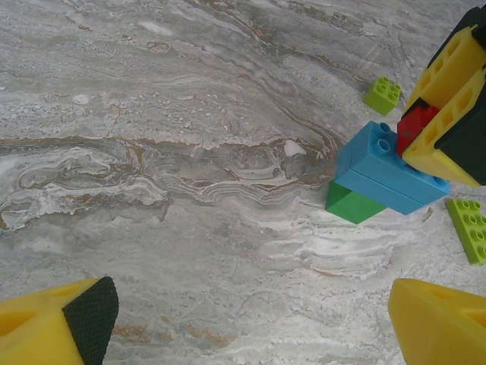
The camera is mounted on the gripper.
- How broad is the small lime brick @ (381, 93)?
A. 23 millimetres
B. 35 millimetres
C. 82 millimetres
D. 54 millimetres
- B.
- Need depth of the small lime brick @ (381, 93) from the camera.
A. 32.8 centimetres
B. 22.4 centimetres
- A.
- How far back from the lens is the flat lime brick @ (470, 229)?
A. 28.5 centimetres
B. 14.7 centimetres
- A.
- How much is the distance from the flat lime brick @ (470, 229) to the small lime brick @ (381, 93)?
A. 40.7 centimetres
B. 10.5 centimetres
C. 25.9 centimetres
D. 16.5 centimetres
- D.
